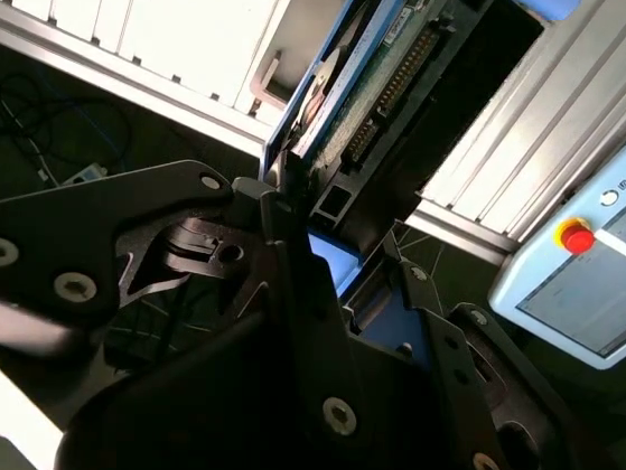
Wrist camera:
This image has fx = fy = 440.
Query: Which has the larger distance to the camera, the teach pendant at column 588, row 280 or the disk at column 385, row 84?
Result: The teach pendant is the more distant one.
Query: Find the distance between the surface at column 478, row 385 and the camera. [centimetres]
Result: About 9 centimetres.
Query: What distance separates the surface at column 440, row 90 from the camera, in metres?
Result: The depth is 0.12 metres.
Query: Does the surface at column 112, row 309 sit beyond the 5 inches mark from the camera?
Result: No
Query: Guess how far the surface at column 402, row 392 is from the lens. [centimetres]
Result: The surface at column 402, row 392 sits about 9 centimetres away.
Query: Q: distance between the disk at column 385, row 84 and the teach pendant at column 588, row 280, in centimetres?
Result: Just about 51 centimetres.
